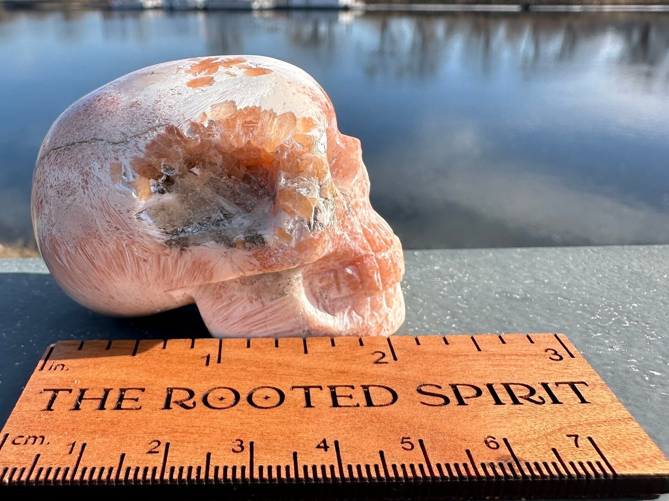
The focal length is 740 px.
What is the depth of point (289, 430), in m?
0.10
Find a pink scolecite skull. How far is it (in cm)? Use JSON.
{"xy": [217, 203], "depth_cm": 11.5}
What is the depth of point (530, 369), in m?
0.11
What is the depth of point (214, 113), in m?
0.11
